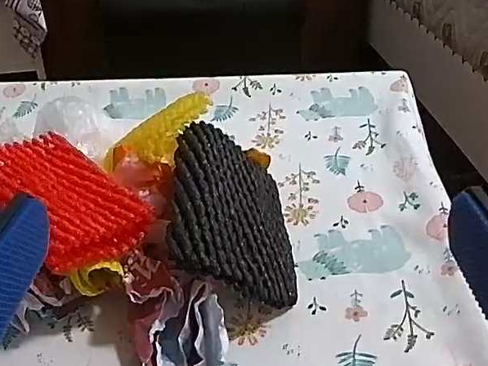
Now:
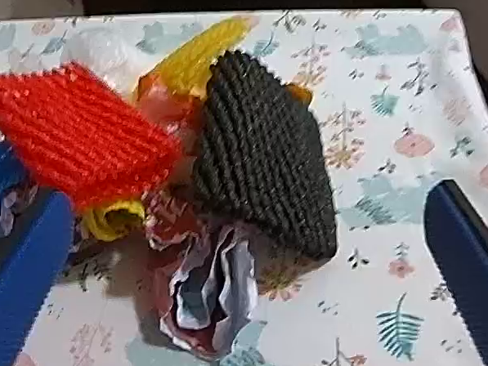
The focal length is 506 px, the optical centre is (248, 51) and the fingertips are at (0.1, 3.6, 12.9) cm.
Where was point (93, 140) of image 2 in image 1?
[75, 207]
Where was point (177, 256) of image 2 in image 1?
[155, 308]
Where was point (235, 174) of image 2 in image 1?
[204, 236]
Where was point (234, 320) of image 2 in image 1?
[208, 363]
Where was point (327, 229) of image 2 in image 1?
[287, 281]
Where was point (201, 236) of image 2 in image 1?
[175, 290]
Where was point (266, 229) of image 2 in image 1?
[233, 283]
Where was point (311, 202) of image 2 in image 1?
[272, 257]
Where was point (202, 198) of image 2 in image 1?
[175, 259]
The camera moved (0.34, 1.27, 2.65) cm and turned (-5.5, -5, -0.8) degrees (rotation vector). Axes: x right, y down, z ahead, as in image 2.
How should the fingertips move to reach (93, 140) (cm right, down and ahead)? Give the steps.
Match in image 1: (75, 207)
Lens distortion: too large to triangulate
Estimated depth ≈ 20.3 cm
Right of the camera ≈ -6.5 cm
Down from the camera ≈ 3.7 cm
Offset = (right, down, depth) - fingertips = (-6.5, 3.7, 20.3) - (0.1, 3.6, 12.9) = (-6.6, 0.1, 7.4) cm
Would the fingertips close on that exact spot? no
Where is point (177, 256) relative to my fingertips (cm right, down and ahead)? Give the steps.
Match in image 1: (155, 308)
Lens distortion: too large to triangulate
Estimated depth ≈ 19.5 cm
Right of the camera ≈ -2.9 cm
Down from the camera ≈ 8.4 cm
Offset = (right, down, depth) - fingertips = (-2.9, 8.4, 19.5) - (0.1, 3.6, 12.9) = (-3.0, 4.8, 6.6) cm
Would the fingertips close on that exact spot? no
